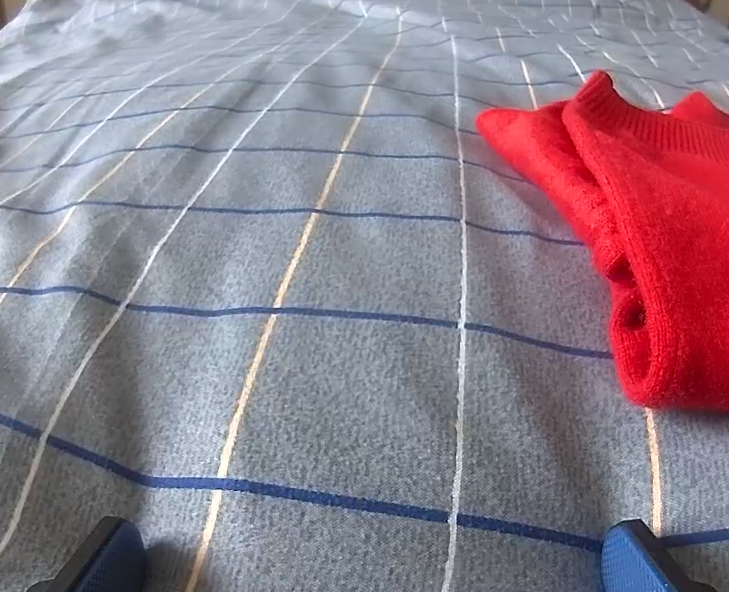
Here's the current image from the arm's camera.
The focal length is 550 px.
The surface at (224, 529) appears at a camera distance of 9.1 centimeters.
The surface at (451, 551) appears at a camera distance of 8.7 centimeters.
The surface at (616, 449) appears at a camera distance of 10.3 centimeters.
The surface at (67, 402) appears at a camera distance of 11.7 centimeters.
